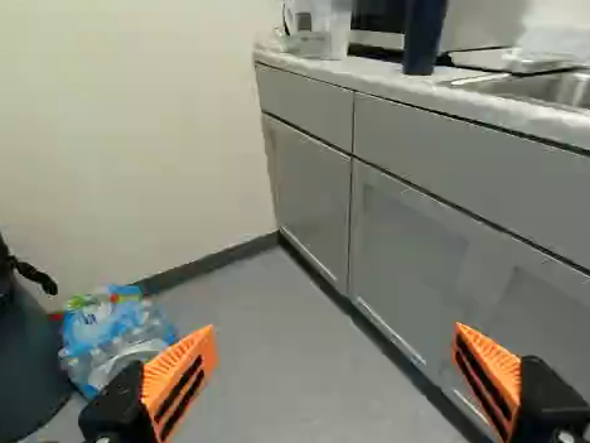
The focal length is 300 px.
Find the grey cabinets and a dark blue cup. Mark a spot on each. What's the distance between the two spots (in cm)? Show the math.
Grey cabinets: at (294, 191), depth ≈ 119.6 cm
Dark blue cup: at (424, 25), depth ≈ 60.9 cm
Difference in the image plane ≈ 39.3 cm
Depth difference = 119.6 - 60.9 = 58.7 cm
Straight-line distance = √(difference in the image plane² + depth difference²) = √(39.3² + 58.7²) = 70.6 cm
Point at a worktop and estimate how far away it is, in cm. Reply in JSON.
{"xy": [571, 123], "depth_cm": 41.2}
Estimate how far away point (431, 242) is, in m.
0.724
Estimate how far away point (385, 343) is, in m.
1.076
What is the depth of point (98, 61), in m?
0.860
